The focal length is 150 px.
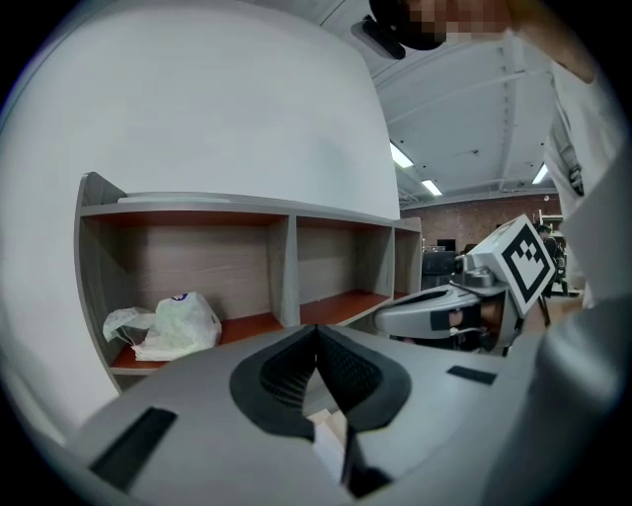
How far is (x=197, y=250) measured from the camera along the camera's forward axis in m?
0.249

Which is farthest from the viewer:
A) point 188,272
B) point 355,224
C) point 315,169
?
point 315,169

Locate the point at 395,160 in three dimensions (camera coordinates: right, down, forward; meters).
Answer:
(1.187, -1.350, 1.847)

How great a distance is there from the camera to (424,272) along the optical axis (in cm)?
95.9

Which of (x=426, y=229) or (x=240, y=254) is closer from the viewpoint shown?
(x=240, y=254)

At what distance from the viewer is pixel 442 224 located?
3876 millimetres

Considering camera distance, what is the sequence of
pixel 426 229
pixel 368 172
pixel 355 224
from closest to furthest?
pixel 355 224, pixel 368 172, pixel 426 229

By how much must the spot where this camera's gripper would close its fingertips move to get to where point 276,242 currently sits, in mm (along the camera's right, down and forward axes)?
(-78, -70, 157)

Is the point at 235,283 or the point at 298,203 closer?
the point at 235,283

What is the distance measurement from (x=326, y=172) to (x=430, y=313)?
438mm

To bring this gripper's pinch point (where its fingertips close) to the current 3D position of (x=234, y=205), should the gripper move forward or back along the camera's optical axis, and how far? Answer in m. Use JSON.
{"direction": "forward", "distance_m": 0.067}

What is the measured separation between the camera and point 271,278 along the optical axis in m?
0.309

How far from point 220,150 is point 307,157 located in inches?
9.03

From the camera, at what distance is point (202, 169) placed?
24.5cm

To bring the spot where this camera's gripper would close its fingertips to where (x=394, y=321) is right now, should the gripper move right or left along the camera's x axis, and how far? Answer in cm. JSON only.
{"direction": "right", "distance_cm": 7.0}

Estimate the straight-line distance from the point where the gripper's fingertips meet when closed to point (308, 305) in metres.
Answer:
0.283

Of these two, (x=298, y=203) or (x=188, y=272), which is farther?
(x=298, y=203)

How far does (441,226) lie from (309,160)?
5.411 m

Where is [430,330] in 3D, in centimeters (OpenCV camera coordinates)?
(10.4, 7.1, 10.6)

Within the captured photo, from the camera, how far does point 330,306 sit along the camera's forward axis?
36.7 cm

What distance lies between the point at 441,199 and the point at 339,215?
215.61 inches

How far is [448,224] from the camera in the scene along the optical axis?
3.730m

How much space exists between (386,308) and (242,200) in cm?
31.5

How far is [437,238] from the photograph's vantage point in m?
4.017

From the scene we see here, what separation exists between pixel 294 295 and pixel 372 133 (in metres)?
0.786

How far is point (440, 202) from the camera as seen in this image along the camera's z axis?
3.741 metres

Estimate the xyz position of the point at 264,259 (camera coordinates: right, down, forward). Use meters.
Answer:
(-0.116, 0.018, 0.327)
